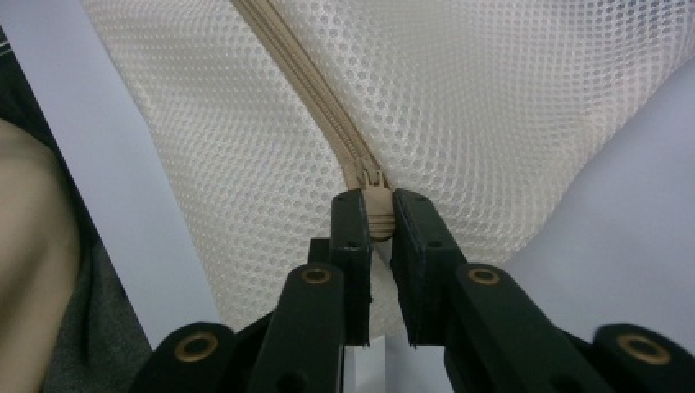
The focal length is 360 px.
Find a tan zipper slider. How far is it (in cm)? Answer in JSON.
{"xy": [377, 194], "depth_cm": 9.5}
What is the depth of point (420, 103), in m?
0.103
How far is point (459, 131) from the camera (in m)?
0.108
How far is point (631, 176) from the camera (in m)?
0.151
